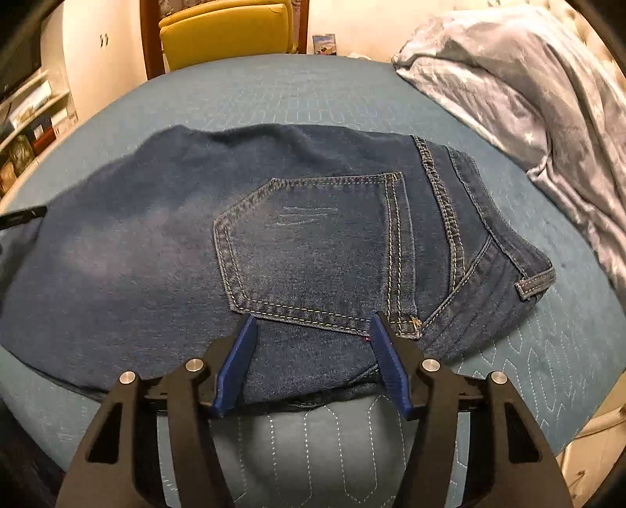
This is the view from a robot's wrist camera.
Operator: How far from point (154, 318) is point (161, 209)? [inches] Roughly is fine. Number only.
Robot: 4
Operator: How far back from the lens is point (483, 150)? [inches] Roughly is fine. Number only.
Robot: 14
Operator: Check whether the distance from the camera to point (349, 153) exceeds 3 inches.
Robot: Yes.
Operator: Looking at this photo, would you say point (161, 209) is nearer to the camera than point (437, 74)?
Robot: Yes.
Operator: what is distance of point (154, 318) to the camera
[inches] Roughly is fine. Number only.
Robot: 5
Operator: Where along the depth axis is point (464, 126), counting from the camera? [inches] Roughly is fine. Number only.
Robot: 16
